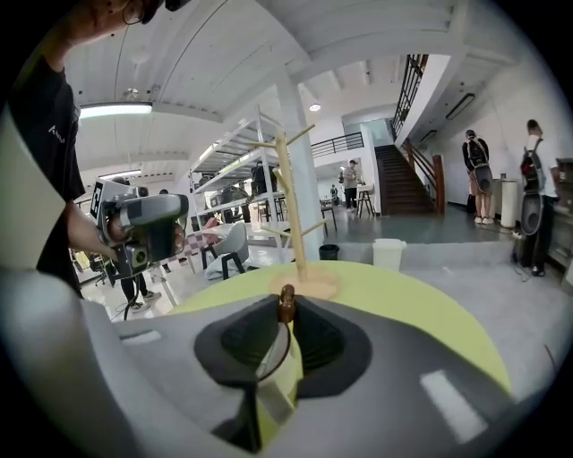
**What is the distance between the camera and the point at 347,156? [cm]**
Somewhere near 620 cm.

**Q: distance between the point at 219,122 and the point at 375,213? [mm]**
About 4171 mm apart.

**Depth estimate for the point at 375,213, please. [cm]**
It's 309 cm away.

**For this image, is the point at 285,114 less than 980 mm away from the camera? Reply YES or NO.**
NO

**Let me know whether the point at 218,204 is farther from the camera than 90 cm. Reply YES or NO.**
YES

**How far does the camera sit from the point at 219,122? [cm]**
The point at 219,122 sits about 221 cm away.

